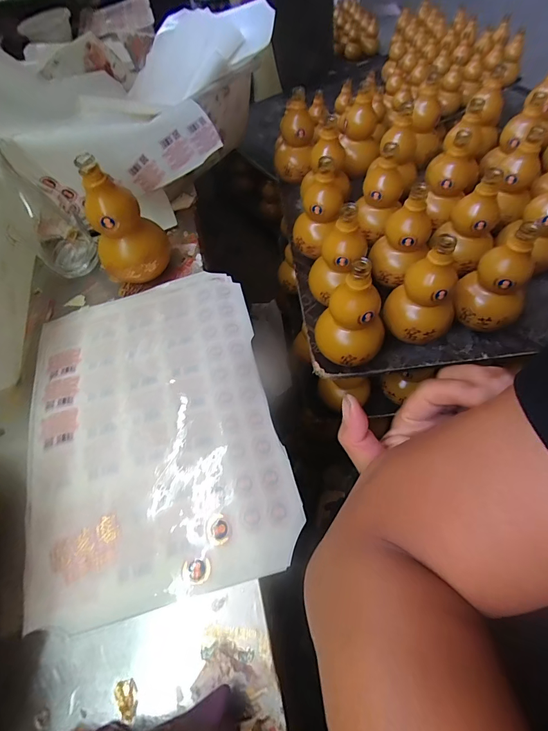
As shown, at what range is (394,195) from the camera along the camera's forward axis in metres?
0.640

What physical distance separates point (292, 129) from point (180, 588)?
0.807m

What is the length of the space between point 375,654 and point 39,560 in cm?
37.6

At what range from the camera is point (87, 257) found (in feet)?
1.972

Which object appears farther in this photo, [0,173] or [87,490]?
[0,173]

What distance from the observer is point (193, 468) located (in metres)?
0.399

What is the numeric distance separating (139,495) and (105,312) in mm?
278

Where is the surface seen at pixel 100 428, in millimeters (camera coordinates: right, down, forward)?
(-205, 75, 427)

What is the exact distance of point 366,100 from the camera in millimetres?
726

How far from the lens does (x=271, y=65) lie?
1417 mm

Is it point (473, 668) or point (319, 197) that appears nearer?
point (473, 668)

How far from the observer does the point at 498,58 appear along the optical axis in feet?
4.416

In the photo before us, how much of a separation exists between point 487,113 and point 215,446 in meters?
0.920

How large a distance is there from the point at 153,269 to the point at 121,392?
19.1cm

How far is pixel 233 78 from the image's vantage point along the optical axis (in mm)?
607

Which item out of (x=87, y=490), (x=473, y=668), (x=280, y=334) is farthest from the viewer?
(x=280, y=334)

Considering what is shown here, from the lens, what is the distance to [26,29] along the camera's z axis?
1.023m

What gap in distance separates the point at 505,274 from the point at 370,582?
488 millimetres

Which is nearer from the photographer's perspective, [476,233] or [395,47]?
[476,233]

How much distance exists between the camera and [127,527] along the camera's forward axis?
0.374m

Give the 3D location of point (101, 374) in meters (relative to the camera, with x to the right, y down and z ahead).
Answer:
(-0.222, 0.012, 0.468)

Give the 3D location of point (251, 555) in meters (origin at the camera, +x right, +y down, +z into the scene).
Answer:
(-0.021, 0.180, 0.344)

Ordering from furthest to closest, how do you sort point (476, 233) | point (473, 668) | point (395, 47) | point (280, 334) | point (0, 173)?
point (395, 47), point (280, 334), point (476, 233), point (0, 173), point (473, 668)
